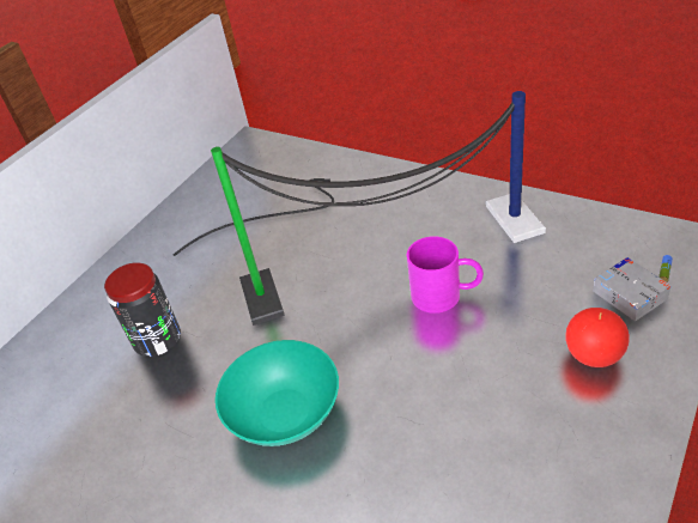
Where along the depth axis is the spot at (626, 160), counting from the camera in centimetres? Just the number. 229
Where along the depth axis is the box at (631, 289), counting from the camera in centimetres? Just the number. 104
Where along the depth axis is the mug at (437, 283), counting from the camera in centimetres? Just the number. 105
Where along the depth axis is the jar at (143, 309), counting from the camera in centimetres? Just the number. 104
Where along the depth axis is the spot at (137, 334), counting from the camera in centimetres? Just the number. 107
